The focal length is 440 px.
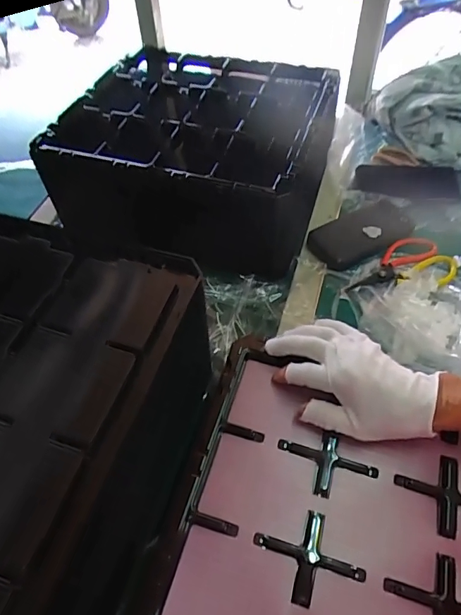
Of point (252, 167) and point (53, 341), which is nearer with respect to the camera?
point (53, 341)

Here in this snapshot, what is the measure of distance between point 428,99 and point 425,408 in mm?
589

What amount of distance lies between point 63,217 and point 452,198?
2.049ft

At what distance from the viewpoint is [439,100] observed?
0.734m

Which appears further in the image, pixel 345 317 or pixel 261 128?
pixel 261 128

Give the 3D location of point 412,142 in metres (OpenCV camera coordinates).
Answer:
(0.321, -0.291, 0.775)

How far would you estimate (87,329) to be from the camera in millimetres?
363

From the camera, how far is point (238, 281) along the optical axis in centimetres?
61.1

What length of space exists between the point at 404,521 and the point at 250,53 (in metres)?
2.411

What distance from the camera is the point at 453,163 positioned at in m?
0.761

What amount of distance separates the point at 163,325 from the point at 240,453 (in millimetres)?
136

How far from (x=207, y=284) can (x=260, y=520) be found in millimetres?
319

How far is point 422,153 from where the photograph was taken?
0.771 m

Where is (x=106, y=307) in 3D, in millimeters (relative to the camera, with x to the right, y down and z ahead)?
(-104, 0, 369)

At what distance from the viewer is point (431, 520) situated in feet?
1.210

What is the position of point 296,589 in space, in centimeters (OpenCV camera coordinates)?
(5.0, 21.5, 33.6)

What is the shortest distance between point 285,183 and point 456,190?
377 mm

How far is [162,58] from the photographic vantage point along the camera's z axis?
2.467 ft

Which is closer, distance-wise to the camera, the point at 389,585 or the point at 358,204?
the point at 389,585

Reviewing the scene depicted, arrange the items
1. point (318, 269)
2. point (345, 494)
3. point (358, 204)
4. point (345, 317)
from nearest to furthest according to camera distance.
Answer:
point (345, 494)
point (345, 317)
point (318, 269)
point (358, 204)

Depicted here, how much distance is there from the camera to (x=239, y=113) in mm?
663

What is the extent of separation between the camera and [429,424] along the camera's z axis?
370 millimetres

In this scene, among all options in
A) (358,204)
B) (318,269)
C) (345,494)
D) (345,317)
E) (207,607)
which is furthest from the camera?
(358,204)
